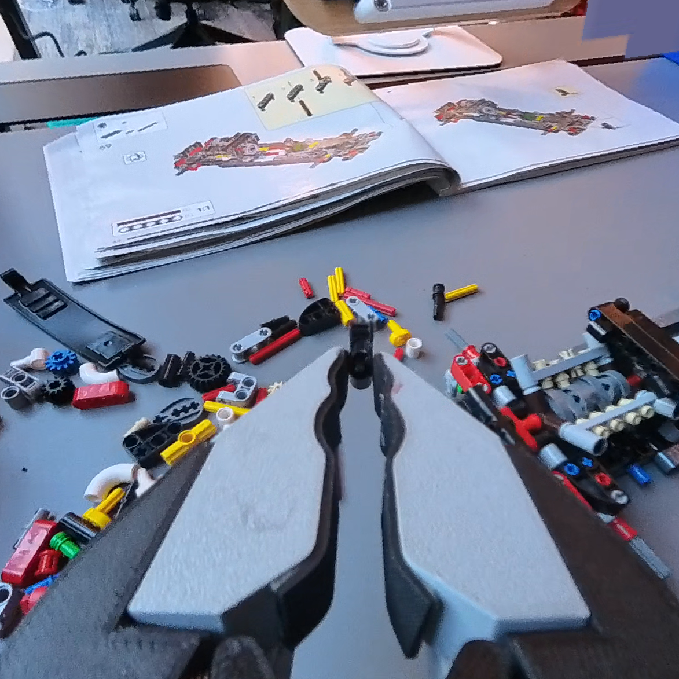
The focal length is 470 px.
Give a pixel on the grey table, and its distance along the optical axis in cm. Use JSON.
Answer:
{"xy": [408, 240], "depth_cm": 31.8}

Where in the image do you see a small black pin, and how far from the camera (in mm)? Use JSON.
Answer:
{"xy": [359, 347], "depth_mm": 143}

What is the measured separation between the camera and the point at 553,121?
0.44m

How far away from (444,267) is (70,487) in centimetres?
23.2

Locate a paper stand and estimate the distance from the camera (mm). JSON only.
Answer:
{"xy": [433, 1], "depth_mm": 443}

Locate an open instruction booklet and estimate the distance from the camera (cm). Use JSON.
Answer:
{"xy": [288, 156], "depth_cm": 37.4}

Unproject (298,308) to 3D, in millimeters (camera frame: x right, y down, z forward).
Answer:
(-22, -15, 270)

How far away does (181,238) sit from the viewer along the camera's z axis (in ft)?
0.99

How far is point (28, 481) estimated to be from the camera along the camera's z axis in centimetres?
19.3

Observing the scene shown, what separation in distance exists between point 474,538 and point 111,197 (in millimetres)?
352

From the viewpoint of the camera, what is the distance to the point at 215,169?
0.37 meters

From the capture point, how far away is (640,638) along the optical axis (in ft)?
0.18

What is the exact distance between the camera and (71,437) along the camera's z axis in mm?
208

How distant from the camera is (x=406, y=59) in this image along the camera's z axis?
1.837 ft

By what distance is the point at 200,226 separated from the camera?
12.16 inches

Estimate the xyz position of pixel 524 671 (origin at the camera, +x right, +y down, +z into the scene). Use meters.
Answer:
(0.024, 0.042, 0.053)
